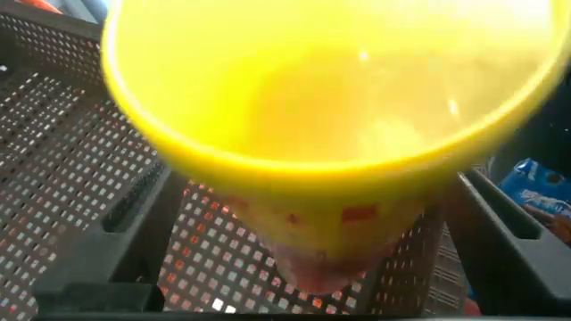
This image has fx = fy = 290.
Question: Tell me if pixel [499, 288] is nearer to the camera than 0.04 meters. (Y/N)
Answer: N.

